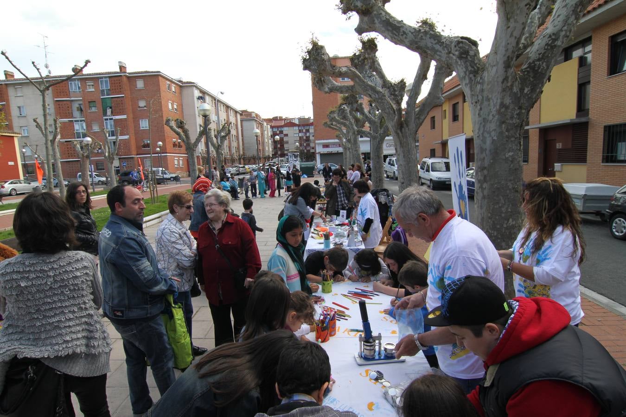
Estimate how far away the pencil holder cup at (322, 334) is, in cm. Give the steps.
Edge pixels: (323, 325), (323, 343)
Actual size ≈ 13.9 cm
Apparent size = 343 - 325 = 18 px
Focal length ≈ 350 px
Distance = focal length * actual size / apparent size = 350 * 13.9 / 18 = 270.3 cm
